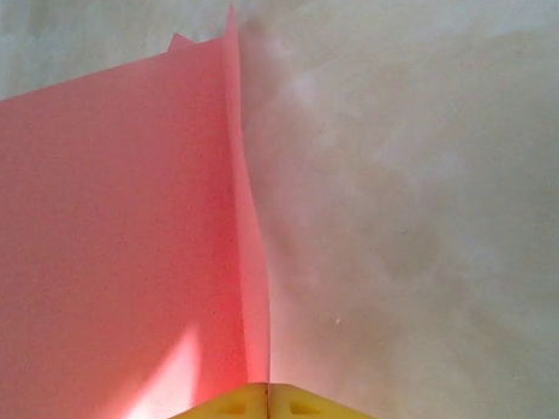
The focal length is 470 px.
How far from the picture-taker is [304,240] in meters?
0.104

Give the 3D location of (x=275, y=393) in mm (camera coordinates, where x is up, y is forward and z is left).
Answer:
(-33, 83, 1)

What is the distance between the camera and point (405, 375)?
8.8cm

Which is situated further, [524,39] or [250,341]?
[250,341]

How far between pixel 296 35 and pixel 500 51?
44 mm

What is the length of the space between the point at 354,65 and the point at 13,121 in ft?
0.211

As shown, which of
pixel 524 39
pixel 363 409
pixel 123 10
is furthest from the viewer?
pixel 123 10

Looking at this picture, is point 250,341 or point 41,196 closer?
point 41,196

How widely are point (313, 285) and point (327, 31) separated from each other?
0.174 feet

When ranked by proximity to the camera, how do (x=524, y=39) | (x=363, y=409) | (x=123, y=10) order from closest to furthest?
(x=524, y=39)
(x=363, y=409)
(x=123, y=10)

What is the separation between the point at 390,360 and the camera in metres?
0.090

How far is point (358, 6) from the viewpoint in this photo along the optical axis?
93 millimetres

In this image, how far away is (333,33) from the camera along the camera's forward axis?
97mm

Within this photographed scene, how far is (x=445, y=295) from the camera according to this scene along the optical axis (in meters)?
0.083

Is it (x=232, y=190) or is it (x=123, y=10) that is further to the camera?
(x=123, y=10)

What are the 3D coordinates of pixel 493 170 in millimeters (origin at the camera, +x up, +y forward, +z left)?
(6, 77, -34)

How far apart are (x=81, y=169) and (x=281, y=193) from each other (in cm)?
4.3

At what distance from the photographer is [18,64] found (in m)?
0.222

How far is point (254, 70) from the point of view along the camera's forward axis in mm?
113

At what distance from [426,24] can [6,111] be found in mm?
76

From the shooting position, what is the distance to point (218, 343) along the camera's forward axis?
11.1 centimetres

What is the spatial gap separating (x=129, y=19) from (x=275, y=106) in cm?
7.4

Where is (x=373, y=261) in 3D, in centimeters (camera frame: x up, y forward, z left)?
(-1.0, 9.2, -1.8)
